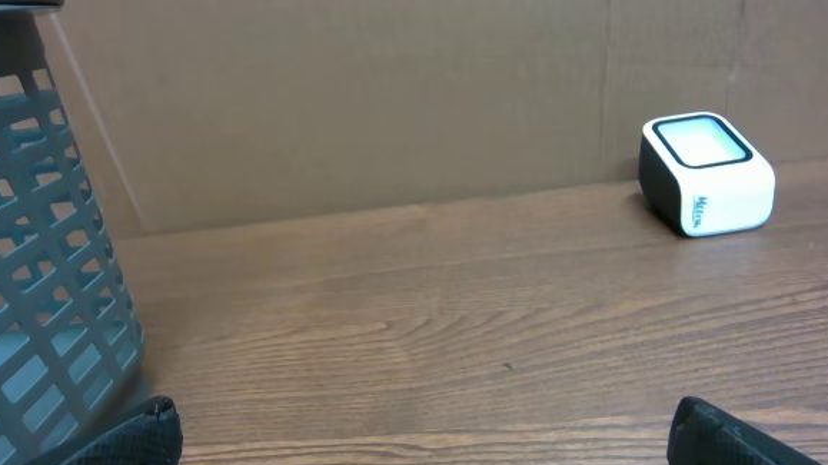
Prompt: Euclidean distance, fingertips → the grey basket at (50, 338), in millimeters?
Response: Roughly 285 millimeters.

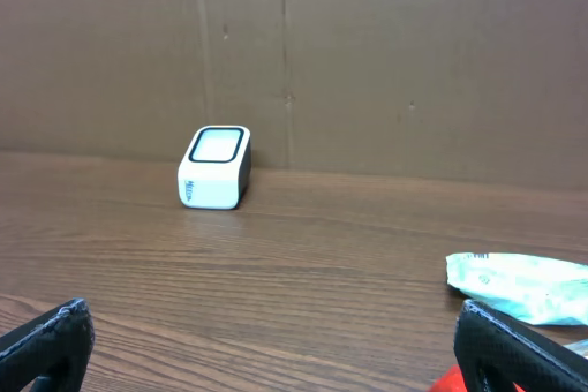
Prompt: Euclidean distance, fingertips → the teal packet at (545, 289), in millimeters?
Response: Roughly 338 millimeters.

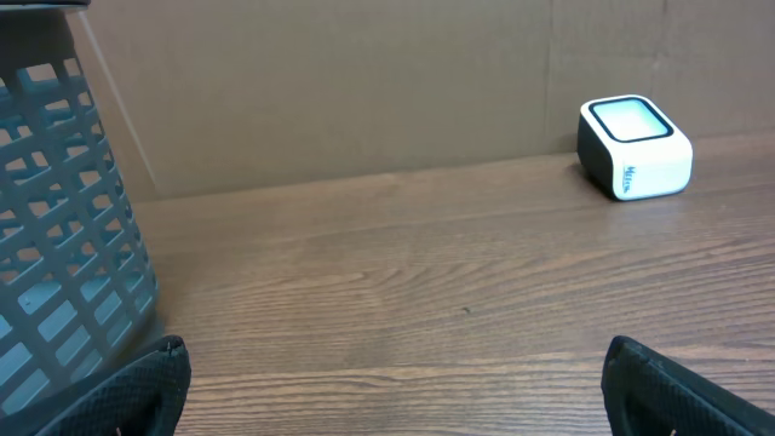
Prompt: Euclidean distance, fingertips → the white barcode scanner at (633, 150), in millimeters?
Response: Roughly 450 millimeters.

